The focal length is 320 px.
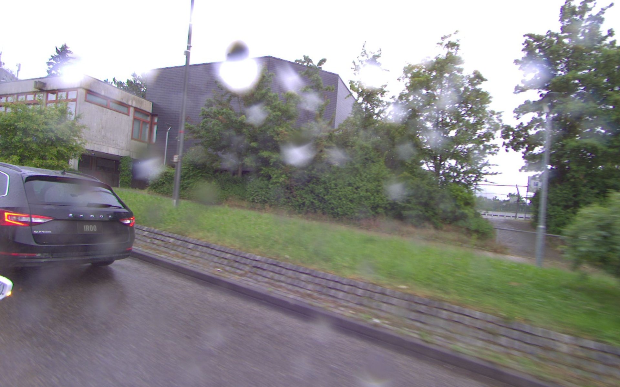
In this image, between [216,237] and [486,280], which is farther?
[216,237]

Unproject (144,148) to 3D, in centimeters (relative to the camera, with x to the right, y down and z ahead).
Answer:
(-1409, -440, 2697)

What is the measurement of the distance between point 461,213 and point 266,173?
30.6ft

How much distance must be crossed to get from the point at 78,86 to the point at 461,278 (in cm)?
2647

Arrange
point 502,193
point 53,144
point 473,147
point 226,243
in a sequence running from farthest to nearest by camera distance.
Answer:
point 502,193, point 473,147, point 53,144, point 226,243

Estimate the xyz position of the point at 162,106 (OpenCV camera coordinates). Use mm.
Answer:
(-12558, -7769, 26846)

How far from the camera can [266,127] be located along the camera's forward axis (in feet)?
52.4

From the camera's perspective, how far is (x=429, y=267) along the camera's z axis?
5402 mm

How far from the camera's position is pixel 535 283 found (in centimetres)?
495

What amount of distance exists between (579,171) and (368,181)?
26.5 ft

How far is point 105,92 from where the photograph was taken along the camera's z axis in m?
23.4

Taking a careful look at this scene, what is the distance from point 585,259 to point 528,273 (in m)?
0.82

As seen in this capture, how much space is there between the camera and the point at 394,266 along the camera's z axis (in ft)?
17.8

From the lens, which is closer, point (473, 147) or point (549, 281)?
point (549, 281)

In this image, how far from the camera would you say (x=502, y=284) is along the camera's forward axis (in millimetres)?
4743

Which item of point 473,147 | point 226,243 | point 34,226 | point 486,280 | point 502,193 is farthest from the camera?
point 502,193

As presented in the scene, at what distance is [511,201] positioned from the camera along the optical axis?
150ft

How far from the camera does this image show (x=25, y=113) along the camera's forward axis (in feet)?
39.6

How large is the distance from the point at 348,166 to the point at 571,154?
29.3ft

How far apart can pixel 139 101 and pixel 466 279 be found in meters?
28.4

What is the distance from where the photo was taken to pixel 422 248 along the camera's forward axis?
695 cm

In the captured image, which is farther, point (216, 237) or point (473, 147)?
point (473, 147)

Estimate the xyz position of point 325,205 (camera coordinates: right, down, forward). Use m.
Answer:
(0.65, 0.16, 14.40)
